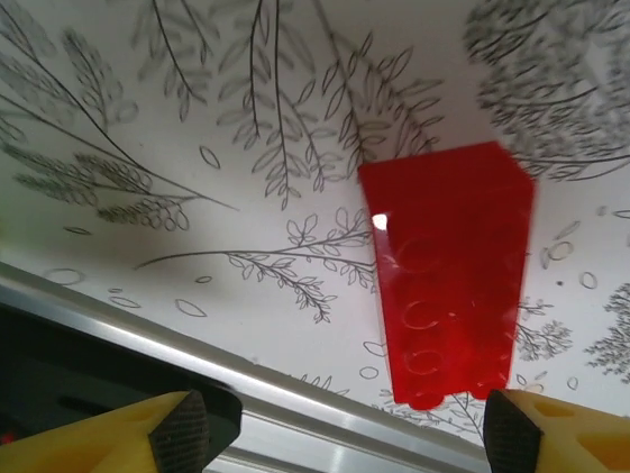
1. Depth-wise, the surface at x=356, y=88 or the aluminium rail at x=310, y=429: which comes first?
surface at x=356, y=88
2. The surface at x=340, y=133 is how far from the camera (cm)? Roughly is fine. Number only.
9
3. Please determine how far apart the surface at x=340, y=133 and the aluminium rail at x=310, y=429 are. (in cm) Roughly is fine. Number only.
11
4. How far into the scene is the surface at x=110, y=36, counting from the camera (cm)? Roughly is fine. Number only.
8
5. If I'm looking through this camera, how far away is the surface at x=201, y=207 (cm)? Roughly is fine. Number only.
10
